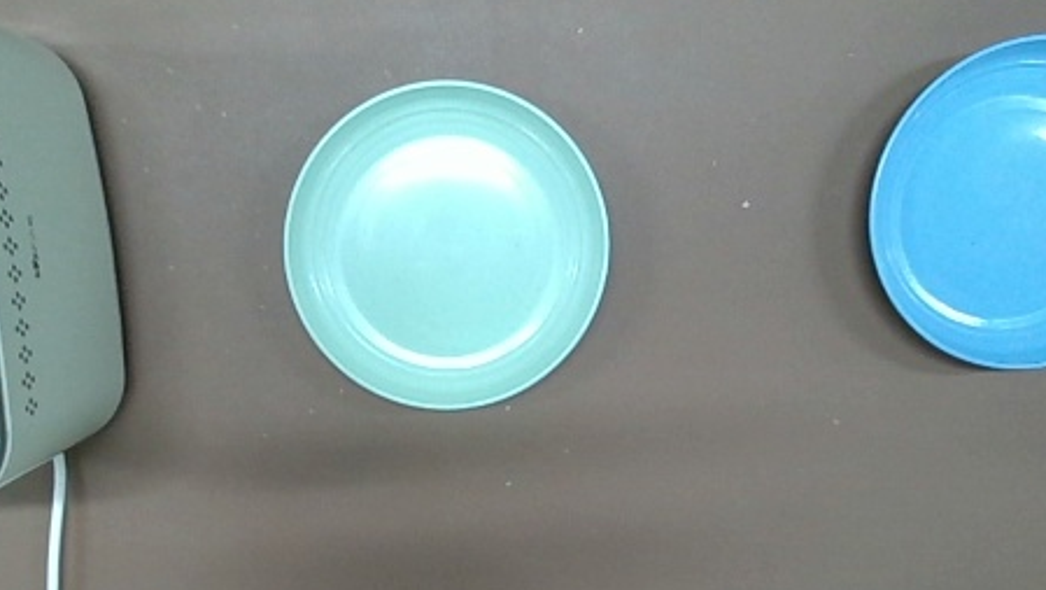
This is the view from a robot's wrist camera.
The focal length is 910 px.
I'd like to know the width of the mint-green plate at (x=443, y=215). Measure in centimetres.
Close to 19.8 cm.
